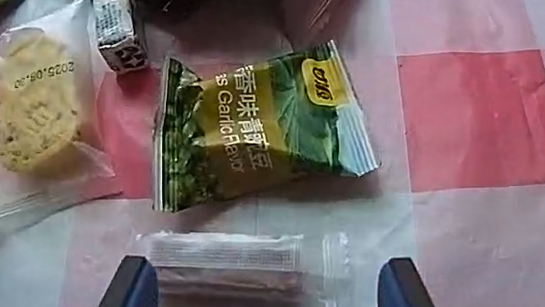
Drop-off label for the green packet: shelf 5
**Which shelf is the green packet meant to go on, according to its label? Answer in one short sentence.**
The green packet should go on shelf 5.

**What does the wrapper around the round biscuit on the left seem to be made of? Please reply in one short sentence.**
It seems to be made of clear plastic.

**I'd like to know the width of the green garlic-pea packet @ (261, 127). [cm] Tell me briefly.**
Approximately 4.1 cm.

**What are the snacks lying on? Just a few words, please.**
A red-and-white checked cloth

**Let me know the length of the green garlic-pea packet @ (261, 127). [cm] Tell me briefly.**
Maybe 6.7 cm.

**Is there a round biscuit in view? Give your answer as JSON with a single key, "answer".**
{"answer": "yes"}

